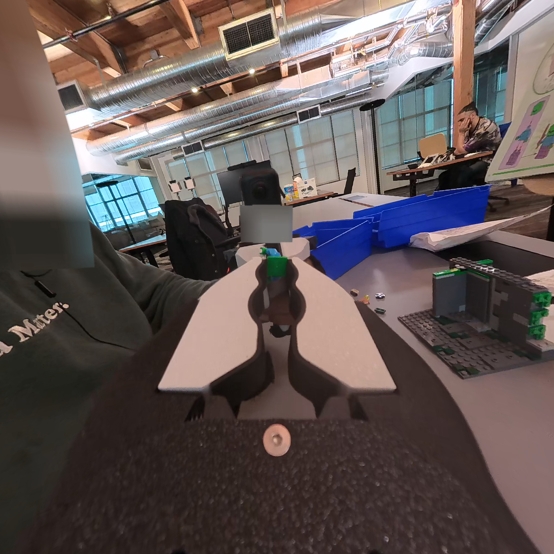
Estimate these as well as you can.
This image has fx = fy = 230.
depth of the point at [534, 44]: 366 cm
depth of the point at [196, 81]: 325 cm
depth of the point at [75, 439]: 22 cm
